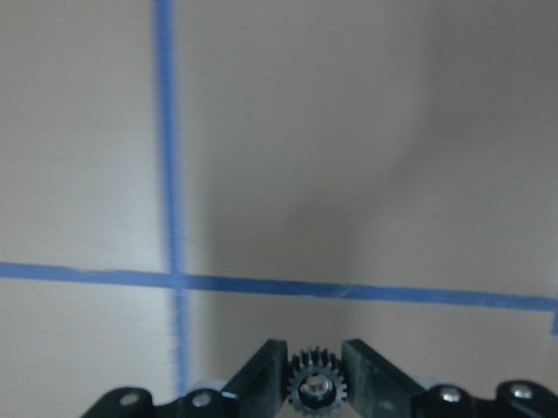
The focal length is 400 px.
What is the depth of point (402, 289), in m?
0.254
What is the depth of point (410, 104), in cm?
22.9
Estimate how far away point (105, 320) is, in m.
0.263
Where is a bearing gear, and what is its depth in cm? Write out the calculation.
Position in the image: (328, 387)
Edges: (289, 381), (343, 381)
Apparent size = 343 - 289 = 54 px
Real size ≈ 1.6 cm
Distance from the camera = focal length * real size / apparent size = 400 * 1.6 / 54 = 11.9 cm
